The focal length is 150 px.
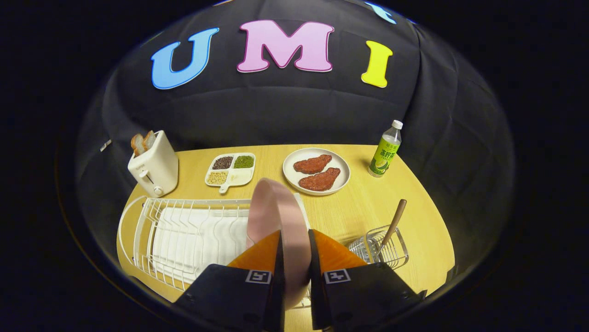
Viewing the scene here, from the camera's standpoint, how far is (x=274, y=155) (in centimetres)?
49.3

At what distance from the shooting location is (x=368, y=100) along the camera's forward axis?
0.54 metres

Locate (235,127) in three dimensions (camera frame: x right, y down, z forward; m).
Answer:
(-0.242, -0.197, 0.527)

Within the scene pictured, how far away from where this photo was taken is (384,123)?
2.148 ft

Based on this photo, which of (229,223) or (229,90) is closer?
(229,223)

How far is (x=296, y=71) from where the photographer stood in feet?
1.34

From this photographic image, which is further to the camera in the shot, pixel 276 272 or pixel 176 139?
pixel 176 139

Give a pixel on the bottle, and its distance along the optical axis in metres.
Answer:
[386,150], 0.369 metres

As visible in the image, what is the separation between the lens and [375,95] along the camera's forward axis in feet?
1.72

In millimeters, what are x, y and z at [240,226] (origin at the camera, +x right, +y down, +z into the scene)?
(-125, 135, 291)

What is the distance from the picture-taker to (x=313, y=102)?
51.1 cm

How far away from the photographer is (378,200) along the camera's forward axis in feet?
1.20

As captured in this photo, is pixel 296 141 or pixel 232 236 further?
pixel 296 141

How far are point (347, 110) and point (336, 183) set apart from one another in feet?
1.26

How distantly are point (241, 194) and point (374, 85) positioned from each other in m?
0.70

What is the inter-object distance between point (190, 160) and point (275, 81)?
451 mm

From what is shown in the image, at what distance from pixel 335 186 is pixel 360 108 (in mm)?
441

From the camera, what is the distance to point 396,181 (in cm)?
42.1
